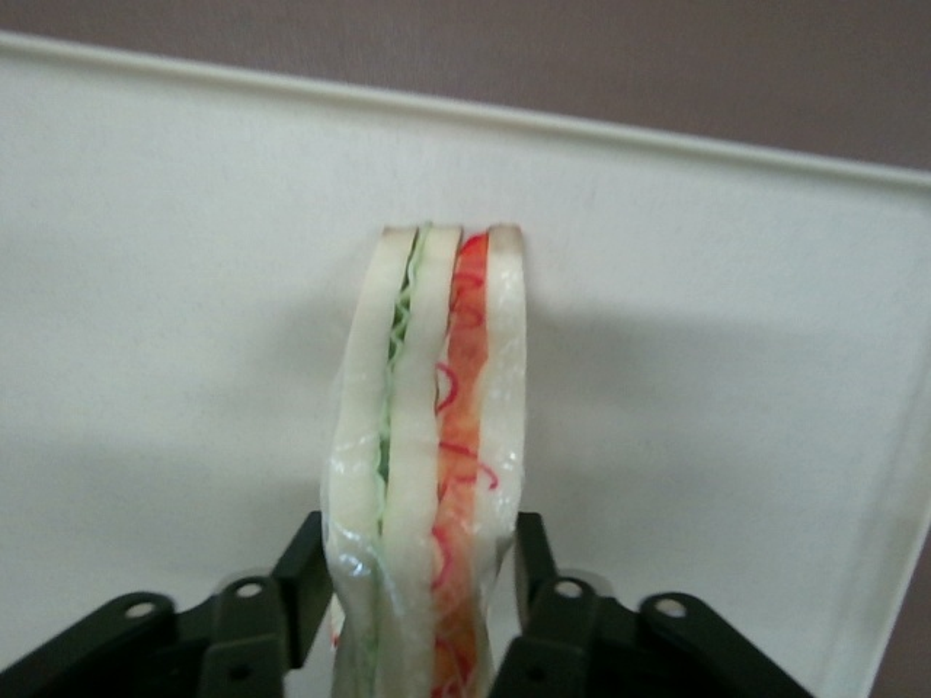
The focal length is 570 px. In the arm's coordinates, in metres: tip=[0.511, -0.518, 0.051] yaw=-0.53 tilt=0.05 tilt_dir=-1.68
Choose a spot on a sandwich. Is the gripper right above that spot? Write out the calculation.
Sandwich: at (429, 466)
Spot straight below the gripper: (427, 537)
Gap right in the image: about 0.003 m
Gap up in the image: about 0.029 m
Image right, in the arm's axes = (cos(yaw), sin(yaw)) = (cos(-0.53), sin(-0.53)) = (0.863, -0.506)
Image up, in the arm's axes = (-sin(yaw), cos(yaw)) = (0.506, 0.863)
Move = gap right * image right + gap up * image up = 0.003 * (0.863, -0.506) + 0.029 * (0.506, 0.863) = (0.017, 0.024) m
Target = tip + move = (0.511, -0.518) + (0.017, 0.024) = (0.528, -0.494) m
Distance to move = sqrt(0.017^2 + 0.024^2) = 0.029 m
Lined up (within 0.02 m)? 0.029 >= 0.02, so no
